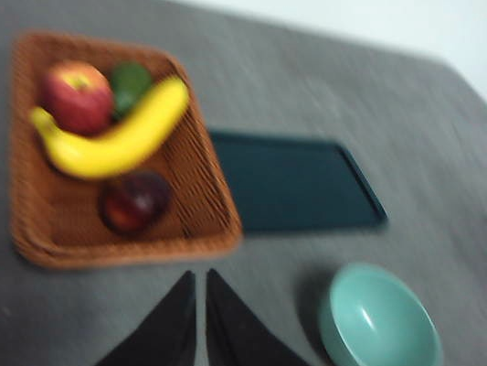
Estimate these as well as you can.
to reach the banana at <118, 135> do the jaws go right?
No.

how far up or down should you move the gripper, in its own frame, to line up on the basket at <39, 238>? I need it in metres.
down: 0.077

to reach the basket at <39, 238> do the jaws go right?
No.

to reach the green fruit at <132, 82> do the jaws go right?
No.

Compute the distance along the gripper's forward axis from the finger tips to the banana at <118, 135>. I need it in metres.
0.302

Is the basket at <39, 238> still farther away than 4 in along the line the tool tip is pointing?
Yes.

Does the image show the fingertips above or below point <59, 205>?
Below.

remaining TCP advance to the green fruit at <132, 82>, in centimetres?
36.3

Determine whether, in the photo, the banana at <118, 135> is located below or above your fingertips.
Above.

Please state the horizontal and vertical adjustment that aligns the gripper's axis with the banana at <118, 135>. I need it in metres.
left: 0.085, then down: 0.031

